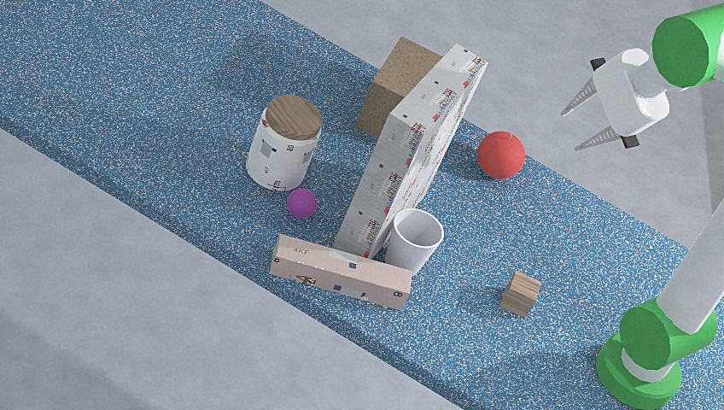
the spot at pixel (623,318) z distance from camera ... 6.8 feet
true distance the cup seen at (413,239) to the block seen at (520,294) ... 0.6 feet
the jar seen at (284,143) distance to camera ... 6.9 feet
the cup seen at (413,239) distance from viewpoint ... 7.1 feet
